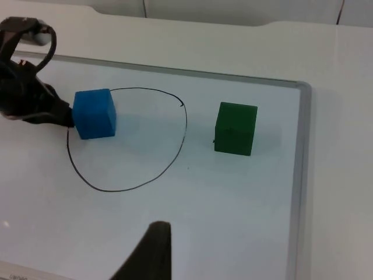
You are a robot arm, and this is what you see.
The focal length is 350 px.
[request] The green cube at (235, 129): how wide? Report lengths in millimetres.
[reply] 49 millimetres
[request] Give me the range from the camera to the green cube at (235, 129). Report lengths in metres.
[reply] 0.445 metres
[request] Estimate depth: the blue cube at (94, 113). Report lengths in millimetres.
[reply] 476 millimetres
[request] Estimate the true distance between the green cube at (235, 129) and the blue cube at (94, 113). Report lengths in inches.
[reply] 7.4 inches
